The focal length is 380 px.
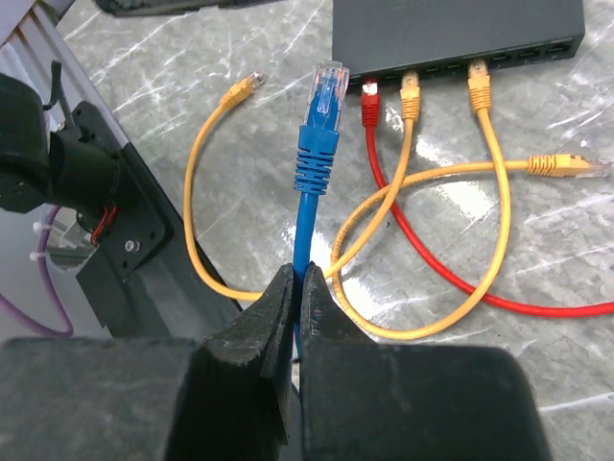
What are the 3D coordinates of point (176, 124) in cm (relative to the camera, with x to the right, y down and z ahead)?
(-13.3, -10.0, 36.1)

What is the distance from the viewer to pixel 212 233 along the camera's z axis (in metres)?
0.33

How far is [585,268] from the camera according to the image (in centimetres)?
22.3

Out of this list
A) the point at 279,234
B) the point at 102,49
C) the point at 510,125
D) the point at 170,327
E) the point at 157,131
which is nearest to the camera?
the point at 510,125

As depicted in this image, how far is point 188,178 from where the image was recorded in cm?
33.9

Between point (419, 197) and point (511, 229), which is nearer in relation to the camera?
point (511, 229)

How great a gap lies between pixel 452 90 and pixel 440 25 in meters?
0.04

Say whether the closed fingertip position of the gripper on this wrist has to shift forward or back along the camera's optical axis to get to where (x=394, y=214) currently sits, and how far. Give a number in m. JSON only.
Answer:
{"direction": "forward", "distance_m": 0.116}

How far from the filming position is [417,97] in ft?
0.85

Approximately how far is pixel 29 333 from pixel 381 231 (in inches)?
14.76

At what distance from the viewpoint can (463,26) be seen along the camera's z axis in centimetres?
24.7

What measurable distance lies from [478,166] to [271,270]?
16.7 cm

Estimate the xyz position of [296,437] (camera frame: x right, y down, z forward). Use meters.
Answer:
(-0.003, 0.039, 0.071)

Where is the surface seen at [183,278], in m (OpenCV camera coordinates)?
(-0.113, 0.043, 0.328)

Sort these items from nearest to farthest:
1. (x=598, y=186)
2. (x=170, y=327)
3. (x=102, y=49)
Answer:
(x=598, y=186), (x=170, y=327), (x=102, y=49)

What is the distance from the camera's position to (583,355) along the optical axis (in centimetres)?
21.7

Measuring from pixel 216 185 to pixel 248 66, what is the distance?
112mm

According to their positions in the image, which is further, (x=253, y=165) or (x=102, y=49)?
(x=102, y=49)

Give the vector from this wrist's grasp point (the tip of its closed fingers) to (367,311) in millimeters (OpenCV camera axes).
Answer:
(43, 40, 118)

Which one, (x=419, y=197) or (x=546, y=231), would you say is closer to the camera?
(x=546, y=231)

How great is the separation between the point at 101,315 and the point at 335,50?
31.5cm

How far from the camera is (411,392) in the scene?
0.102 feet

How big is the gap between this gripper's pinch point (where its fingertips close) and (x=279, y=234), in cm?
15.5

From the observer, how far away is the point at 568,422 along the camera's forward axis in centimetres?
21.6

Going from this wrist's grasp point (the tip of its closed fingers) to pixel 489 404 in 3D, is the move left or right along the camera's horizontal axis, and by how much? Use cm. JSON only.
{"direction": "right", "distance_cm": 2.0}

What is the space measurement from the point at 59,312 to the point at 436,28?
0.42 meters

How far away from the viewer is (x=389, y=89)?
0.940 ft
